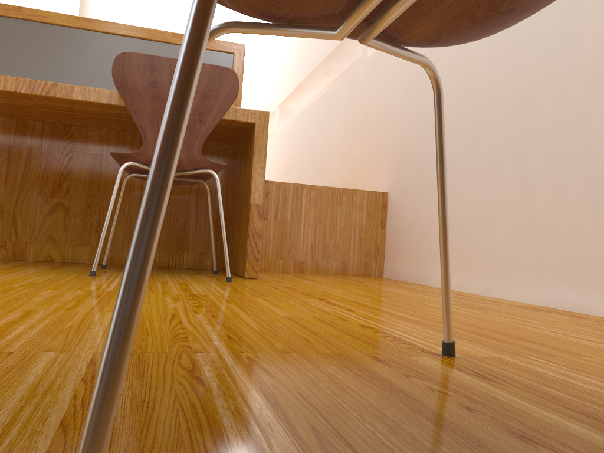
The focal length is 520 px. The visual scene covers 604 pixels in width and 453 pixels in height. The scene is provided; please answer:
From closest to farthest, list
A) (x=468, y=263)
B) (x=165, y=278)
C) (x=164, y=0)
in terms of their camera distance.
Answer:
(x=165, y=278)
(x=468, y=263)
(x=164, y=0)

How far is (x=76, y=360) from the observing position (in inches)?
21.0

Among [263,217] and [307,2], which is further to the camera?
[263,217]

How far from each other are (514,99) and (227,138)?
1.12 metres

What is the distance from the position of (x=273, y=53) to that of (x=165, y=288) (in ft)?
17.2

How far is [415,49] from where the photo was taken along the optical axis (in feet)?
7.82

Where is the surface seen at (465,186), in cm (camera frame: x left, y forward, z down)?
(-60, 193, -15)

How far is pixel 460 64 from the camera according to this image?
2016 millimetres

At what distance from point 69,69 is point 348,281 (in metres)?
1.44

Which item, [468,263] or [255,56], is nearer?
[468,263]

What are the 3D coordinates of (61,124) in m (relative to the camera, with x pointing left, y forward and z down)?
(0.97, 2.11, -0.41)

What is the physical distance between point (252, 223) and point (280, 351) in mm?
1246

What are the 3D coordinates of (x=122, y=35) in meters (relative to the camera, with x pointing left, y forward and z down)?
(0.76, 2.23, -0.81)

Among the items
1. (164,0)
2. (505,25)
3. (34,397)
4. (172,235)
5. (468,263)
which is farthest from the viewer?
(164,0)

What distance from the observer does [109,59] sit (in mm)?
2212

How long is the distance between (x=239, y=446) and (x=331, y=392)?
0.51 ft

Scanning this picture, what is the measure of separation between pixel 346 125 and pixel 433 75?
102 inches

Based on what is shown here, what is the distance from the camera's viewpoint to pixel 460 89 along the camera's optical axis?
2.00m

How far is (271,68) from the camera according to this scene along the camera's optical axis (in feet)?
20.2

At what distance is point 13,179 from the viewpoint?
2.06 metres

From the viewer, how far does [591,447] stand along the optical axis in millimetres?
375

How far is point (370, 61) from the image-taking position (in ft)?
9.52

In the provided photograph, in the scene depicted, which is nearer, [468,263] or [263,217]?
[468,263]
